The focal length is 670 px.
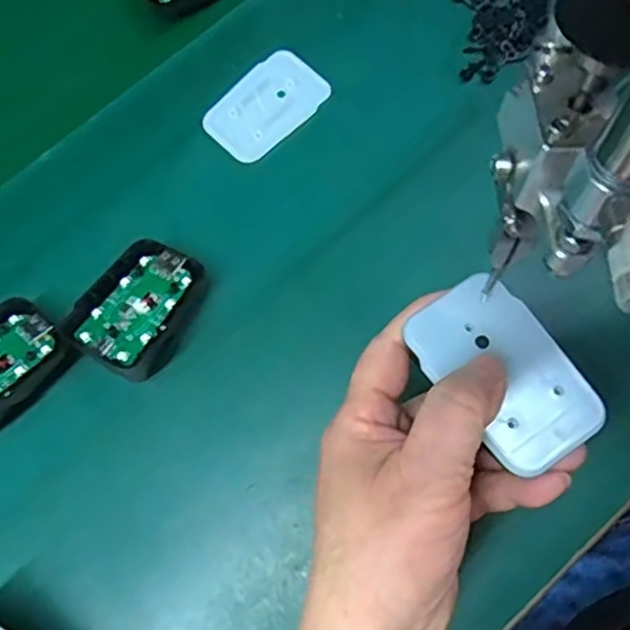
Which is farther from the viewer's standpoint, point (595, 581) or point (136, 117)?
point (136, 117)

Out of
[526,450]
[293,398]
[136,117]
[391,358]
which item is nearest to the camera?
[526,450]

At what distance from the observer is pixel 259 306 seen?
1.179 feet

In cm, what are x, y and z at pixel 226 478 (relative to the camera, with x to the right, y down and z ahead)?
(-4.4, 8.2, 33.4)

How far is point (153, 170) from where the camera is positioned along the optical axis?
15.08 inches

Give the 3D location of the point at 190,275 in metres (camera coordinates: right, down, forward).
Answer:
(-0.064, -0.021, 0.343)

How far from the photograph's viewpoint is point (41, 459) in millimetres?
354

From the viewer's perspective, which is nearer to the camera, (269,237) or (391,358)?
(391,358)

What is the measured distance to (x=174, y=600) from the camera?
1.035 ft

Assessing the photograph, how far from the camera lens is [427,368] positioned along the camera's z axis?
24.0cm

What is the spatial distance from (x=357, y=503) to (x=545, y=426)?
0.071 metres

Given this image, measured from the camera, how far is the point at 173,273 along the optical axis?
341 millimetres

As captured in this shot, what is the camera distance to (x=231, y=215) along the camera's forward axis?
372 millimetres

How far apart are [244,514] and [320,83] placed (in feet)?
0.801

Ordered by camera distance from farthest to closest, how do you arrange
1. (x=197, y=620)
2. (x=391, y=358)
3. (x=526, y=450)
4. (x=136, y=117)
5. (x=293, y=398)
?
(x=136, y=117) > (x=293, y=398) > (x=197, y=620) > (x=391, y=358) > (x=526, y=450)

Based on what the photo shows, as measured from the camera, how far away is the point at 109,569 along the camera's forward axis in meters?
0.325

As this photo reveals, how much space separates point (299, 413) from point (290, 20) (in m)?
0.235

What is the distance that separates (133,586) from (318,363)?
14.1 cm

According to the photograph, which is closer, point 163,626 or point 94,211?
point 163,626

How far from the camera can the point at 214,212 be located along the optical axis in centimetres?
37.4

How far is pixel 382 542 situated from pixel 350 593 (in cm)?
1.9

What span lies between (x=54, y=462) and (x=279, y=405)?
12.3cm

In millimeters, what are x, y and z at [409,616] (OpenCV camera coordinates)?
(30, 96, 211)
